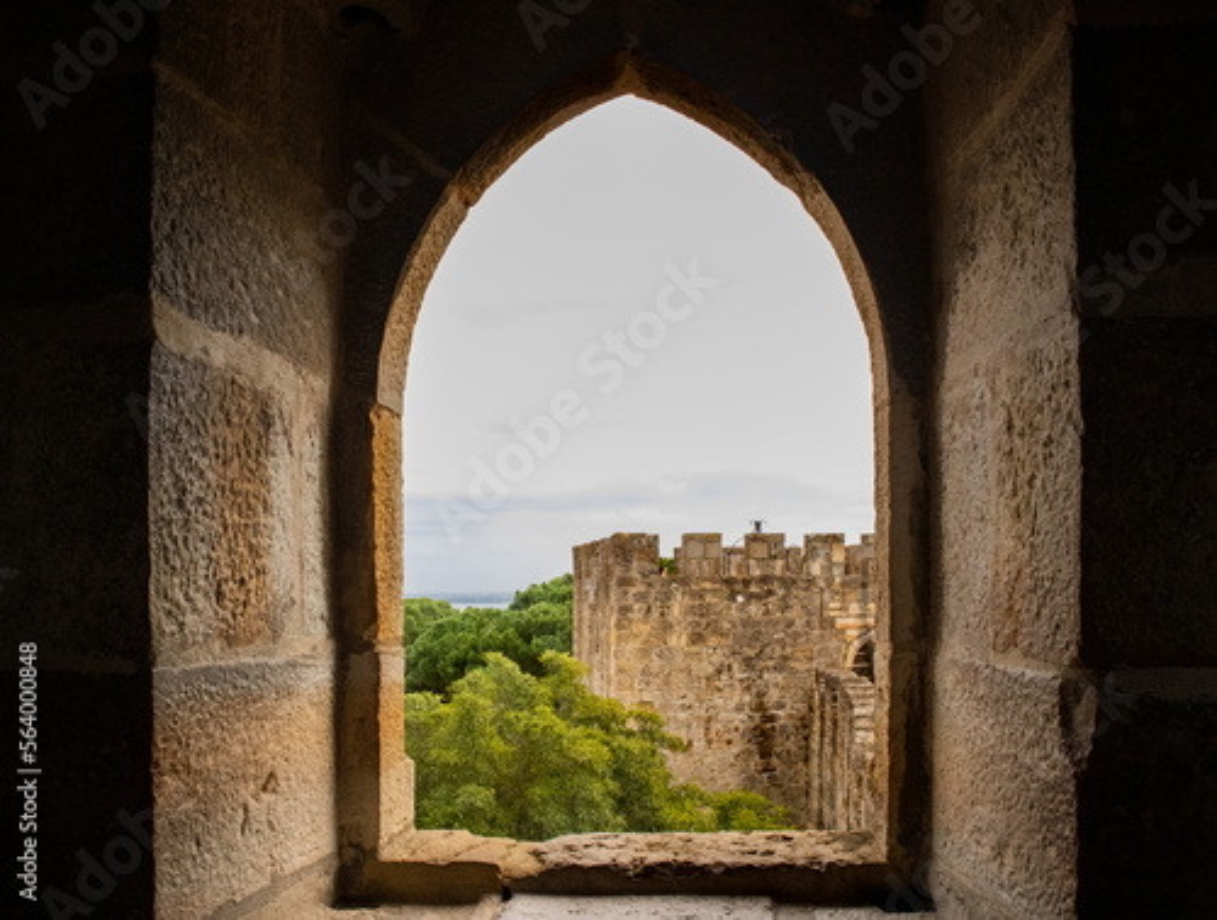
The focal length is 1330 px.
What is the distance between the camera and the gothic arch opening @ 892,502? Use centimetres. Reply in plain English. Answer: From the viewpoint of this photo, the gothic arch opening @ 892,502 is 243.4 centimetres away.
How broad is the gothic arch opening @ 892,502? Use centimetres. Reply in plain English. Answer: The width of the gothic arch opening @ 892,502 is 101.0 centimetres.
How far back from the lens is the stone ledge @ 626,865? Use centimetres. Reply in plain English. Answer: The stone ledge @ 626,865 is at a depth of 246.7 centimetres.
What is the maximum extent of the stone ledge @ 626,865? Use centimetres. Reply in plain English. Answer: Measured along its longest side, the stone ledge @ 626,865 is about 96.2 centimetres.
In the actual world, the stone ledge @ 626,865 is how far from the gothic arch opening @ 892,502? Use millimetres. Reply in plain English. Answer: The direct distance between the stone ledge @ 626,865 and the gothic arch opening @ 892,502 works out to 829 millimetres.
